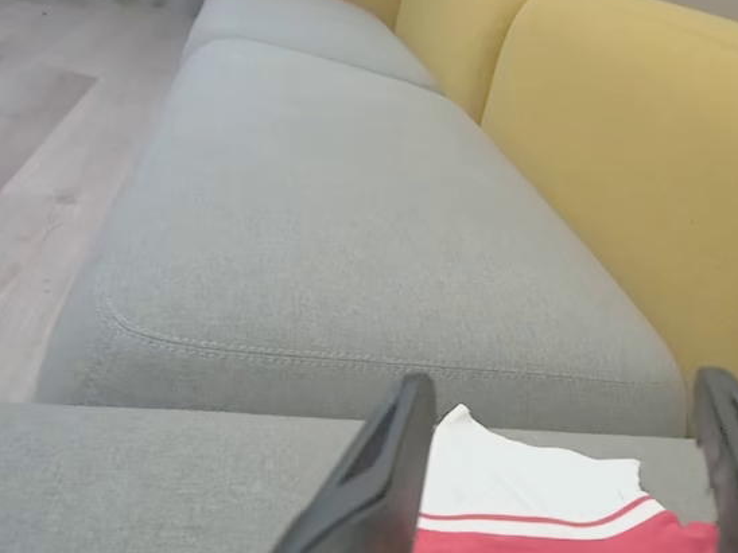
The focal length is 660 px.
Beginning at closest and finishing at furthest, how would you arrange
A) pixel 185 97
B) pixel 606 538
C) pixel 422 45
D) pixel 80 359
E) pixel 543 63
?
pixel 606 538 → pixel 80 359 → pixel 185 97 → pixel 543 63 → pixel 422 45

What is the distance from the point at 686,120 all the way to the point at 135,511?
0.732 m

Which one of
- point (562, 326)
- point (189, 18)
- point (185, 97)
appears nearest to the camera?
point (562, 326)

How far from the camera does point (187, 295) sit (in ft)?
1.796

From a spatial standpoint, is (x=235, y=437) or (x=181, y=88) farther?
(x=181, y=88)

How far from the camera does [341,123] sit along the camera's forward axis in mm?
994

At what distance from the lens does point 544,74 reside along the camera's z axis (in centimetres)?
121.4

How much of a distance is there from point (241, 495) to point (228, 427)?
0.066 meters

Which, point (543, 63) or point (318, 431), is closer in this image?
point (318, 431)

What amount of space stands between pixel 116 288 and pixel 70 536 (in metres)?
0.283

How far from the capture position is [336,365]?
530 millimetres

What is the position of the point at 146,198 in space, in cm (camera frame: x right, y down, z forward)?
(-19.9, -7.0, 69.7)

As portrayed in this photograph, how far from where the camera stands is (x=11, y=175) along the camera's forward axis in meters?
1.486

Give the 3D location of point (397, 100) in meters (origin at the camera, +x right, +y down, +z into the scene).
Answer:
(0.057, -0.323, 1.269)

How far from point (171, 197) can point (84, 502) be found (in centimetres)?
41.2

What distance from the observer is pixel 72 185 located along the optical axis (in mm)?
1503

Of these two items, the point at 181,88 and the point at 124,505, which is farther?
the point at 181,88

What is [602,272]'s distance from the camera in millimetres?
784

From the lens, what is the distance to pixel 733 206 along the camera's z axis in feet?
2.145

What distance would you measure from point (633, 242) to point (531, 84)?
546 mm

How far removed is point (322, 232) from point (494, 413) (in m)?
0.236

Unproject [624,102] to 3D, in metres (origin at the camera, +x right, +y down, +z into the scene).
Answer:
(0.364, -0.258, 0.923)

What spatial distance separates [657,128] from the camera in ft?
2.708
